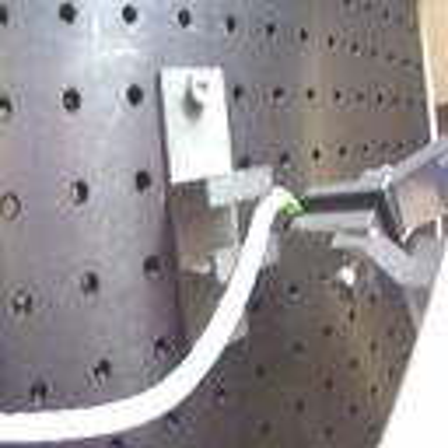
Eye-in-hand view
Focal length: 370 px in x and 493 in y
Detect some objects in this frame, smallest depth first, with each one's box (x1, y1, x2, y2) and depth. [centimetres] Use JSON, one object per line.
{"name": "silver metal bracket", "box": [161, 66, 273, 346], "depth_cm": 11.8}
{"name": "metal screw", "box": [189, 74, 210, 108], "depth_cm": 13.9}

